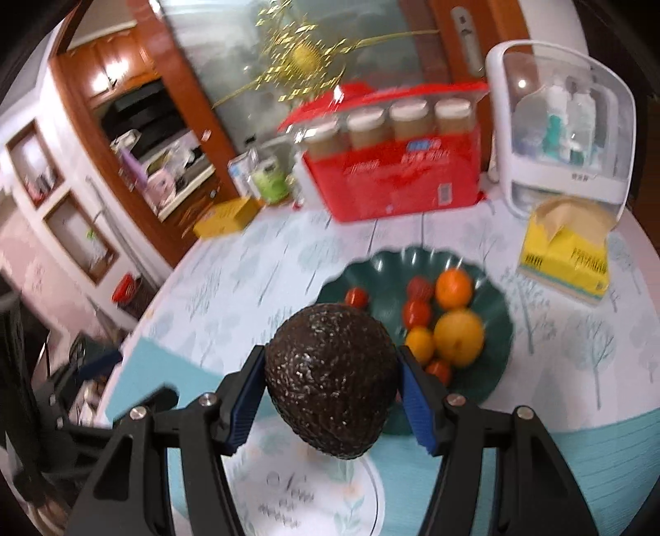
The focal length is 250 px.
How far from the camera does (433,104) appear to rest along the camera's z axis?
27.5 centimetres

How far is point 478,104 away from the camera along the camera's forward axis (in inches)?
13.31

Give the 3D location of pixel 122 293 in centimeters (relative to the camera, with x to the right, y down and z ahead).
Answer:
(-117.8, 5.4, 106.3)

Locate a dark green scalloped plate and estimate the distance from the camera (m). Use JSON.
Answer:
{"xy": [501, 330], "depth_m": 0.213}

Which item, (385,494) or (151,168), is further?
(151,168)

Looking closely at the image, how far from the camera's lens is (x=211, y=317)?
0.42 m

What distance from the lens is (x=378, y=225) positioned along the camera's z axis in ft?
1.41

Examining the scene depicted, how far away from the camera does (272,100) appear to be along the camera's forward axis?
1.639ft

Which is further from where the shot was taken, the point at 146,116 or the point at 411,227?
the point at 146,116

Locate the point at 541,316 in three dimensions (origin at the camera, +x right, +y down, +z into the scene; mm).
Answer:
(250, 39, 220)

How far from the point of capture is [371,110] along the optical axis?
0.30 m

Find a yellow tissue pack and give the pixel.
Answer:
(565, 252)

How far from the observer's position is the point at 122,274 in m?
1.25

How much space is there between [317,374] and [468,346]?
0.570 ft

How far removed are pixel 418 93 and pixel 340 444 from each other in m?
0.39

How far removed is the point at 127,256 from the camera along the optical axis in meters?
1.18

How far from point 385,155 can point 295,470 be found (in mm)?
418

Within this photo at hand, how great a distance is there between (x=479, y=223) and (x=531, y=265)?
132 mm

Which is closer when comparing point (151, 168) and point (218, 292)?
point (218, 292)
